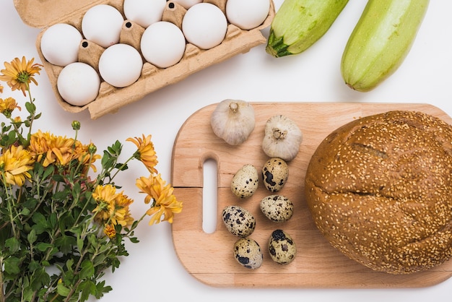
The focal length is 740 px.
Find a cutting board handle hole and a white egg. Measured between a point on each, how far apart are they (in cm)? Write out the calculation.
Cutting board handle hole: pixel (209, 196), depth: about 74.6 cm
White egg: pixel (162, 44), depth: about 70.2 cm
Offset across the image: about 15.3 cm
Depth offset = 74.6 - 70.2 = 4.4 cm
Straight-line distance = sqrt(offset across the image^2 + depth offset^2) = sqrt(15.3^2 + 4.4^2) = 15.9 cm
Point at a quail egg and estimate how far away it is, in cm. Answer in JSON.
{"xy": [276, 208], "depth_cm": 69.8}
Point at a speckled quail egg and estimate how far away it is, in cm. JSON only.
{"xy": [281, 247], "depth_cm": 69.4}
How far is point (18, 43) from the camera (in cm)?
76.7
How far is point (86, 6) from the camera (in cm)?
72.2
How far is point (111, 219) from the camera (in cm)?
64.3
